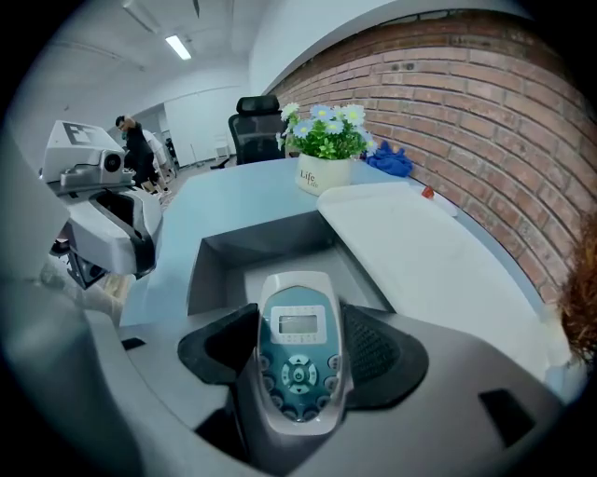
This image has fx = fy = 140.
Need to know the nearer one: the spot at pixel (319, 124) or the spot at pixel (323, 328). Reply in plain English. Of the two, the spot at pixel (319, 124) and the spot at pixel (323, 328), the one nearest the camera is the spot at pixel (323, 328).
Need to know the nearer one: the spot at pixel (331, 349) or the spot at pixel (210, 225). Reply in plain English. Of the two, the spot at pixel (331, 349) and the spot at pixel (210, 225), the one nearest the camera is the spot at pixel (331, 349).
Need to know the nearer one: the spot at pixel (352, 240) or the spot at pixel (329, 121). Reply in plain English. Of the two, the spot at pixel (352, 240) and the spot at pixel (329, 121), the one nearest the camera is the spot at pixel (352, 240).
how far is the spot at pixel (331, 349) from the spot at pixel (275, 150) in real life
Reply in plain English. From the spot at pixel (275, 150) to the spot at pixel (331, 349) it is 1.364 metres.
distance camera the spot at pixel (275, 150)
Reply in plain English. The distance from the camera to the spot at pixel (275, 150) is 1.118 metres.
